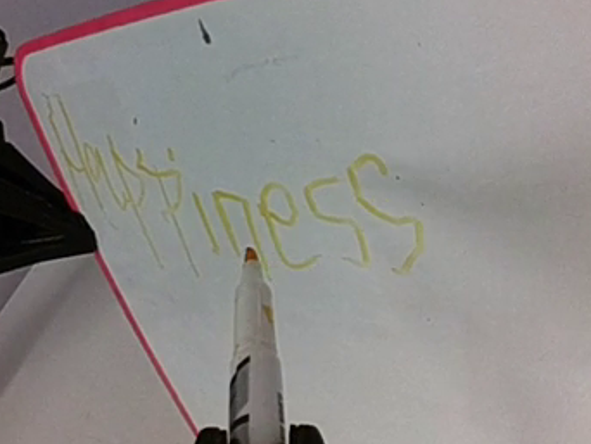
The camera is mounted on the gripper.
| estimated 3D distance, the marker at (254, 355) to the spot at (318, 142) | 8.9 cm |
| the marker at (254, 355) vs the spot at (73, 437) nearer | The marker at (254, 355) |
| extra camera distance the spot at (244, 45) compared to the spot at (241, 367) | 6.9 cm |
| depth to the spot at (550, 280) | 16.6 cm |
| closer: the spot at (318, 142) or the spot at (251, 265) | The spot at (251, 265) |
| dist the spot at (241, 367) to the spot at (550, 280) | 10.0 cm |
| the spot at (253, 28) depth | 17.8 cm |
